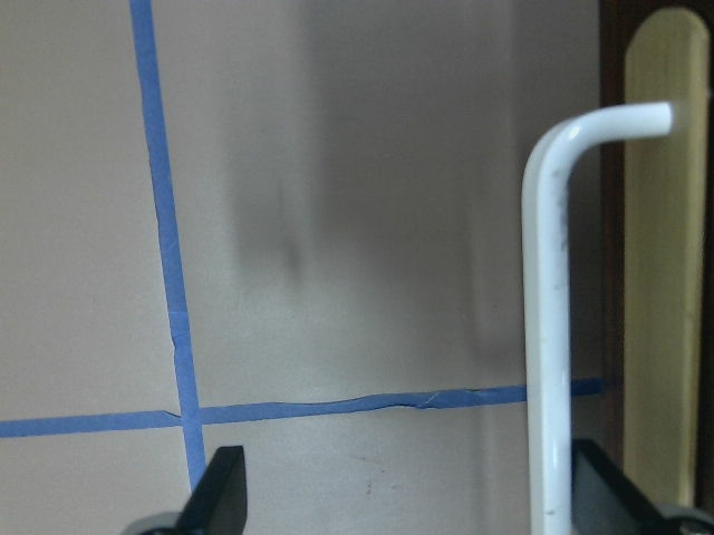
Across and up/down, how far is the white handle at pixel column 551, row 311 from where the TCP is pointing, in millimeters?

That's 42 millimetres right and 47 millimetres up.

